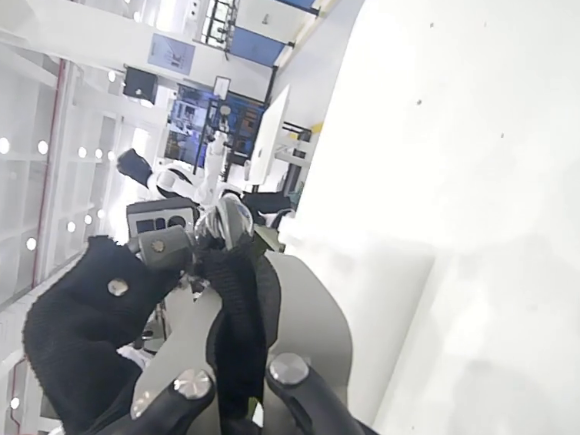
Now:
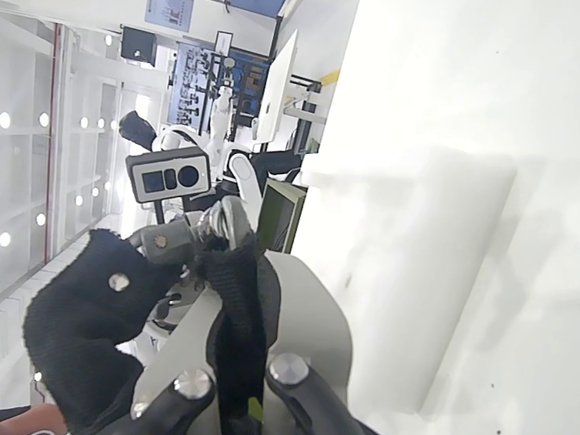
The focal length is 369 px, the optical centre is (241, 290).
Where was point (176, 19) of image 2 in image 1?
[178, 63]
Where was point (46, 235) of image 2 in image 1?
[35, 259]
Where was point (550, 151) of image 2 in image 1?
[457, 246]
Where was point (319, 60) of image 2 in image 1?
[309, 110]
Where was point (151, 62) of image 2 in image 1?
[152, 100]
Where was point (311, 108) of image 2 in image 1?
[301, 155]
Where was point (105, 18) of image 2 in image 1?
[110, 57]
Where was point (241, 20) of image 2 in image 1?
[239, 67]
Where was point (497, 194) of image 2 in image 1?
[420, 275]
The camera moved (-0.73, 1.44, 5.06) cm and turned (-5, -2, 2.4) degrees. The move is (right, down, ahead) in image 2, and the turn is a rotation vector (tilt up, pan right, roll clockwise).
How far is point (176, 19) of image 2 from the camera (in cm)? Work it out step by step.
In image 1: (178, 63)
Lens distortion: too large to triangulate
Depth: about 442.9 cm
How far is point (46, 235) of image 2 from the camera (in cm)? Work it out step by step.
In image 1: (35, 259)
Lens distortion: small
Without the rotation = (35, 259) rotated by (5, 2, -2.4) degrees = (48, 236)
Parallax in x = 48 - 46 = 2 px, too small to triangulate
Depth: about 614.7 cm
